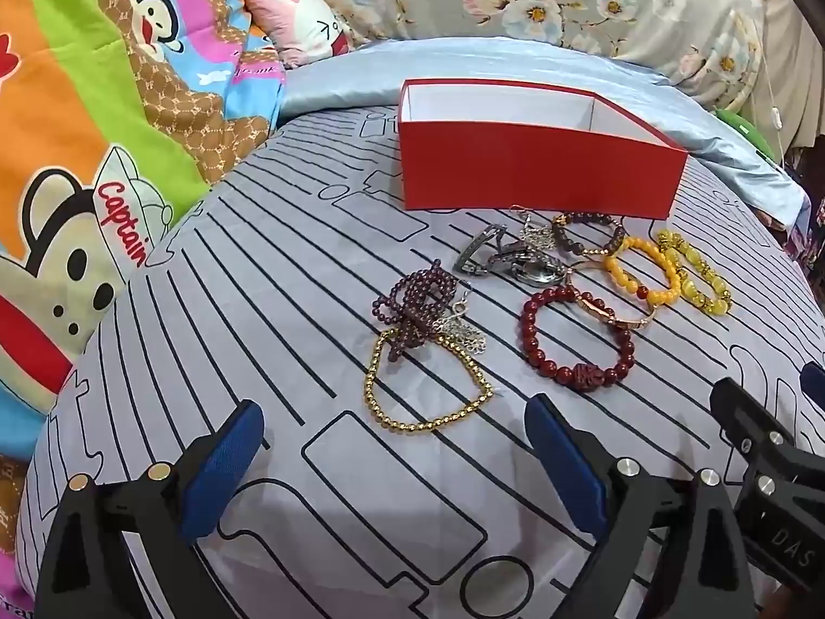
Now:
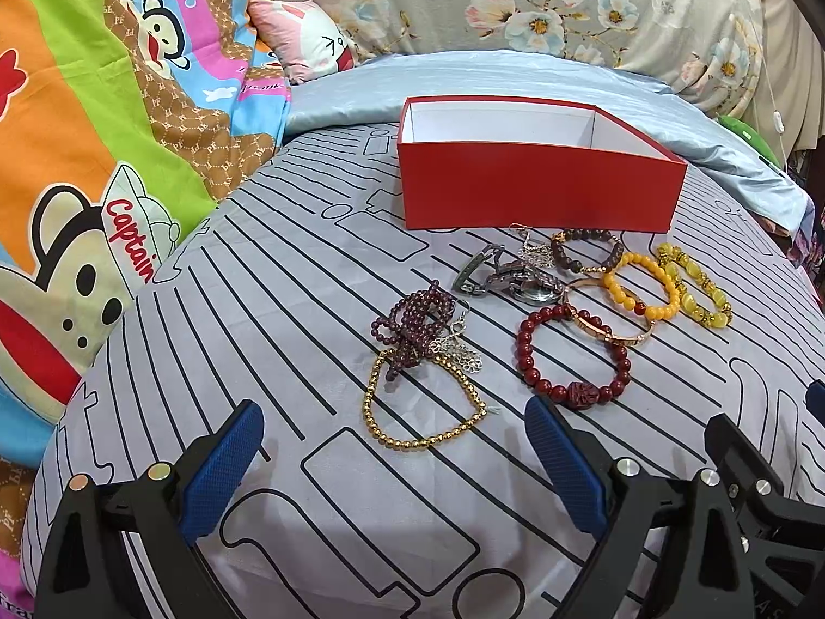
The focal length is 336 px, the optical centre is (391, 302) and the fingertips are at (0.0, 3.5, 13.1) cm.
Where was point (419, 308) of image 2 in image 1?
[420, 288]
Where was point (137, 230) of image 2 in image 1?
[129, 213]
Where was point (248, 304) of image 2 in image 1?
[243, 286]
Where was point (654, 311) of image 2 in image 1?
[656, 295]
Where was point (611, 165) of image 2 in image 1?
[611, 150]
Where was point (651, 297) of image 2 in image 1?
[652, 281]
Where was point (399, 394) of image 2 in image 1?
[401, 376]
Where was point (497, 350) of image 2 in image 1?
[501, 331]
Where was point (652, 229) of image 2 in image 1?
[652, 215]
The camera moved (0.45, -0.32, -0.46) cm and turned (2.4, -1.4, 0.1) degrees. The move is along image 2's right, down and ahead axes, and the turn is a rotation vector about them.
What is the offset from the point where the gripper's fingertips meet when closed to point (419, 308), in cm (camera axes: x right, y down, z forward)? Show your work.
Same point in image 1: (420, 288)
Lens distortion: small
Without the rotation = (420, 288) rotated by (-2.4, 1.4, -0.1) degrees = (428, 302)
Disparity in x = 428 - 419 = 9 px, too small to triangulate
Depth by eye ≈ 17.1 cm
Right of the camera = (x - centre x) × depth / focal length = (419 - 391) × 17.1 / 336 = 1.4 cm
Down from the camera = (y - centre y) × depth / focal length = (308 - 302) × 17.1 / 336 = 0.3 cm
From the fingertips = (right, down, depth) - fingertips = (1.4, 0.3, 17.1) - (0.0, 3.5, 13.1) = (1.4, -3.2, 4.0) cm
Is that point where the fingertips would close? no
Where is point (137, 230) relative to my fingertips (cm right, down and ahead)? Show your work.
Same point in image 1: (129, 213)
Lens distortion: too large to triangulate
Depth by eye ≈ 23.3 cm
Right of the camera ≈ -22.8 cm
Down from the camera ≈ -6.5 cm
From the fingertips = (right, down, depth) - fingertips = (-22.8, -6.5, 23.3) - (0.0, 3.5, 13.1) = (-22.8, -10.0, 10.2) cm
Is that point where the fingertips would close? no
